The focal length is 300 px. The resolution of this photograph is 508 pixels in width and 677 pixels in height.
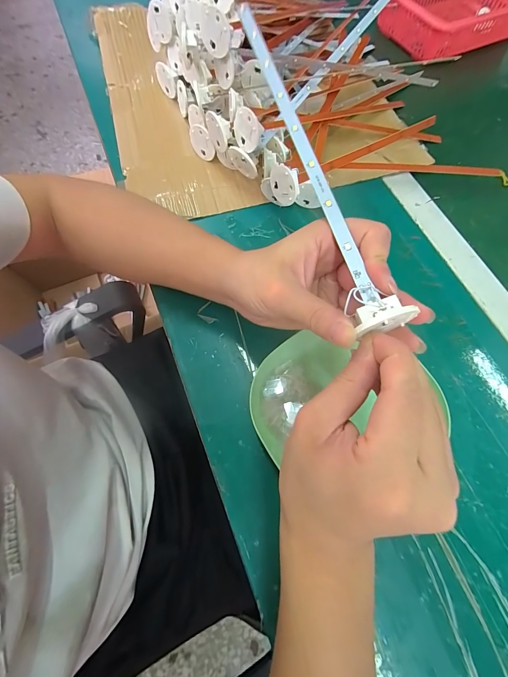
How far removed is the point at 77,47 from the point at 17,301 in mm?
840

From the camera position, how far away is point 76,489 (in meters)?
0.306

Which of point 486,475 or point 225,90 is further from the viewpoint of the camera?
point 225,90

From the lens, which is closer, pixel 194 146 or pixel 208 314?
pixel 208 314

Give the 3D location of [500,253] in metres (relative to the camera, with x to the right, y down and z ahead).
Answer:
(0.286, -0.100, 0.325)

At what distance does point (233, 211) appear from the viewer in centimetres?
34.1

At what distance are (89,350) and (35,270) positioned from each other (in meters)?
0.714

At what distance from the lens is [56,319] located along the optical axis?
1.555 feet

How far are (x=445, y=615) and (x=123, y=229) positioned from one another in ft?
1.266

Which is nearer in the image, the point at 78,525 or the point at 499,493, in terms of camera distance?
the point at 499,493

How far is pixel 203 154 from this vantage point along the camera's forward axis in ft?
1.190

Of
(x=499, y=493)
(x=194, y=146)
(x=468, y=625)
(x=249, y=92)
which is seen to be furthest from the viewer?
(x=194, y=146)

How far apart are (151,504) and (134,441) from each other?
0.077 metres

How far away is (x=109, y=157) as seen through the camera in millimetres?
377

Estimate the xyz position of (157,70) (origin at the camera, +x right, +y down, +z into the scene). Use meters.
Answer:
(-0.126, -0.357, 0.384)

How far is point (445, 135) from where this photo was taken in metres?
0.388

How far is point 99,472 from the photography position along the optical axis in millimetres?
335

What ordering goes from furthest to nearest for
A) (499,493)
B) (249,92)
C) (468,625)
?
(249,92), (499,493), (468,625)

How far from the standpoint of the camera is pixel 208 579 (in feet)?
1.334

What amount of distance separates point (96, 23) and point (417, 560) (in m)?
0.790

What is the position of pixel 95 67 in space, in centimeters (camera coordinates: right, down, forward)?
(-23.7, -41.2, 44.5)

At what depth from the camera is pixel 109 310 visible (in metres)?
0.495

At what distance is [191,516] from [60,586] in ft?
0.611
